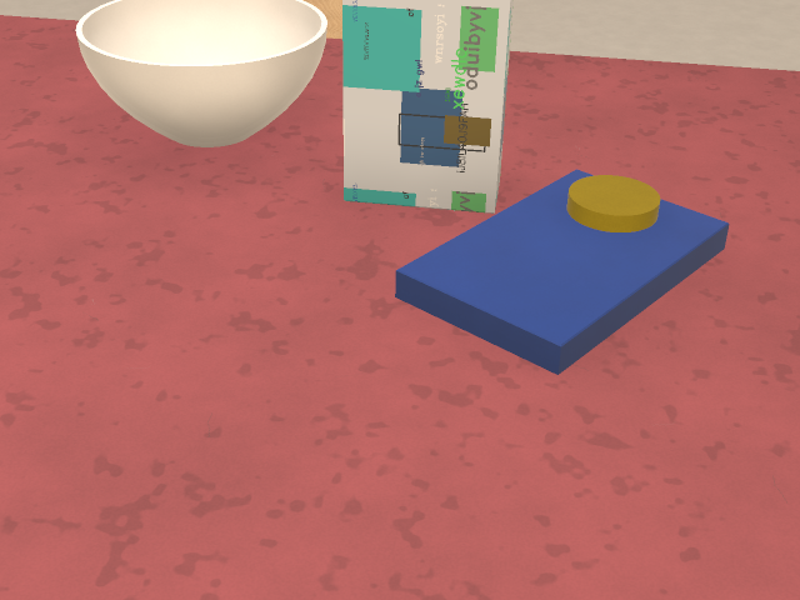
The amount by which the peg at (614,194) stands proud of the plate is 0.7 cm.
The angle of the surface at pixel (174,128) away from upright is 43 deg.
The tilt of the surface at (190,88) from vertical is 15 deg.
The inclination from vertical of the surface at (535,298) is 90 deg.
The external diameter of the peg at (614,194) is 3.6 cm.
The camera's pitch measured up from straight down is 58 deg.
